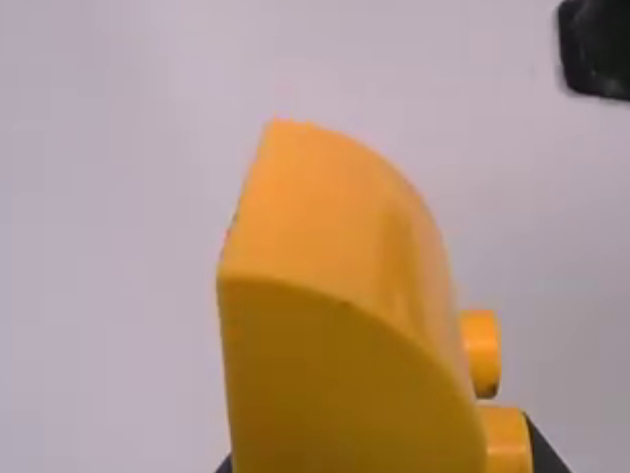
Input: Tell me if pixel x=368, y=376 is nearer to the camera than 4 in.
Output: Yes
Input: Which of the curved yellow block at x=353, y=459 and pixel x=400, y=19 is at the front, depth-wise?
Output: That's the curved yellow block at x=353, y=459.
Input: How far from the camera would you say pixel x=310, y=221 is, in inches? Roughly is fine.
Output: Somewhere near 3 in.
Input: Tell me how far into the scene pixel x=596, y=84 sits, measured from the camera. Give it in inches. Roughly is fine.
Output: It's about 5 in away.
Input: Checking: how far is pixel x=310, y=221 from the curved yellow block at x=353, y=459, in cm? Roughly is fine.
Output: It comes to 2 cm.
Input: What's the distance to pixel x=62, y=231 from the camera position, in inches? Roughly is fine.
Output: Maybe 13 in.
